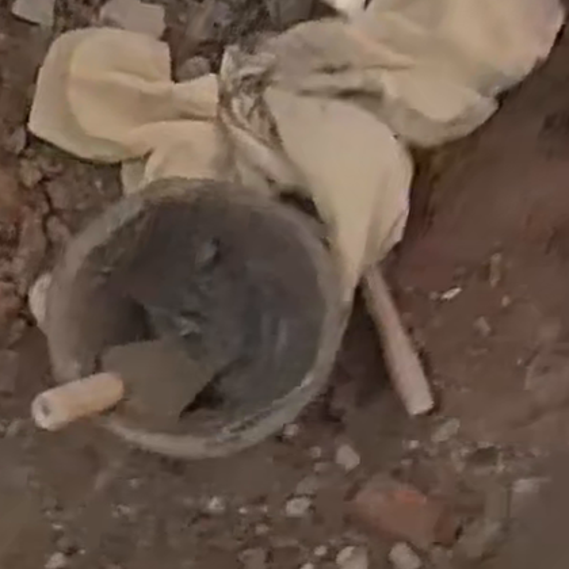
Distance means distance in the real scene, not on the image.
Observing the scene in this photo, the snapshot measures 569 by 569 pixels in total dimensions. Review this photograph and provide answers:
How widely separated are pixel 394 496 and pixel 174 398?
0.798 ft

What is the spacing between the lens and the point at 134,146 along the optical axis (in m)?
1.064

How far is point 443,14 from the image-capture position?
3.215ft

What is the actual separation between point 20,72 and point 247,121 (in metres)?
0.262

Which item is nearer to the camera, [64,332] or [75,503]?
[64,332]

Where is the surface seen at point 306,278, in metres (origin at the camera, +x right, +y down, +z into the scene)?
(0.021, -0.005, 0.971)

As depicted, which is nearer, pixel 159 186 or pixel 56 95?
pixel 159 186

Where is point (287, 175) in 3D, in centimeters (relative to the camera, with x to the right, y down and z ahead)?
(0.2, -11.0, 102.5)

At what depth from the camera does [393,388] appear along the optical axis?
3.300ft

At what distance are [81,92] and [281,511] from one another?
19.32 inches

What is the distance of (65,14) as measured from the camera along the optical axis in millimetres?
1102

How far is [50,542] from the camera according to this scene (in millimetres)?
1017

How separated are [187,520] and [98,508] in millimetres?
95

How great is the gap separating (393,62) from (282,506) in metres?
0.458

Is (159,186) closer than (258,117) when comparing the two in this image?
Yes

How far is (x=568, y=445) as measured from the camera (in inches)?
40.32

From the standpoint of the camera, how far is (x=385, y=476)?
1.006 meters

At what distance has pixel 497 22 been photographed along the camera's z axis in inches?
39.18

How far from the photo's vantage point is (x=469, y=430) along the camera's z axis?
3.340ft

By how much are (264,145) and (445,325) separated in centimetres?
26.6

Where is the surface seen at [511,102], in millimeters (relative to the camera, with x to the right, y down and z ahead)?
(239, -192, 1101)
